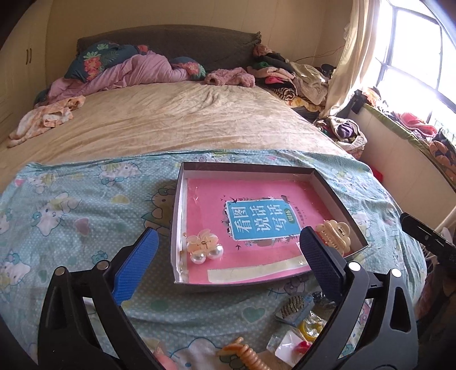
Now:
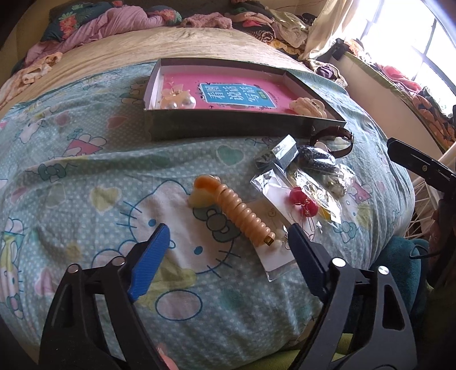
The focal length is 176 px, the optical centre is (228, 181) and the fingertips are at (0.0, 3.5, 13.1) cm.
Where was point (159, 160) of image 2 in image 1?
[191, 324]
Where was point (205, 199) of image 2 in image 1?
[230, 353]
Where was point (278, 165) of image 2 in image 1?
[292, 326]
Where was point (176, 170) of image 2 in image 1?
[206, 329]
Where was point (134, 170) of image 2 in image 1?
[170, 326]
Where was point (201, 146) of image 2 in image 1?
[228, 311]
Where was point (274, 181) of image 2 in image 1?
[287, 340]
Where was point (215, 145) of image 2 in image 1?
[240, 308]
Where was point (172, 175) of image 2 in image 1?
[203, 333]
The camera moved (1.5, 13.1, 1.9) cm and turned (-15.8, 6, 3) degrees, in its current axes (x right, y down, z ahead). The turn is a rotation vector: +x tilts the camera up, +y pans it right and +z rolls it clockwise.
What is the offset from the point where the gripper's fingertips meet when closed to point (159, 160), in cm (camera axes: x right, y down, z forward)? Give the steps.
Match in image 1: (191, 324)
Lens distortion: too large to triangulate
Depth by eye ≈ 15.4 cm
Right of the camera ≈ -6.4 cm
Down from the camera ≈ -2.0 cm
Offset = (right, down, depth) − fingertips = (-6.4, -2.0, 15.4) − (0.0, 3.5, 13.1) = (-6.4, -5.5, 2.3) cm
Would the fingertips close on that exact spot? no
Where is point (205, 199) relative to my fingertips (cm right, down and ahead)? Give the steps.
Match in image 1: (230, 353)
Lens distortion: too large to triangulate
Depth by eye ≈ 14.5 cm
Right of the camera = (x − centre x) × depth ÷ focal length = (205 − 228) × 14.5 ÷ 176 = -1.9 cm
Down from the camera = (y − centre y) × depth ÷ focal length = (199 − 181) × 14.5 ÷ 176 = 1.5 cm
Offset = (right, down, depth) − fingertips = (-1.9, 1.5, 14.5) − (0.0, 3.5, 13.1) = (-1.9, -2.0, 1.4) cm
Would the fingertips close on that exact spot? no
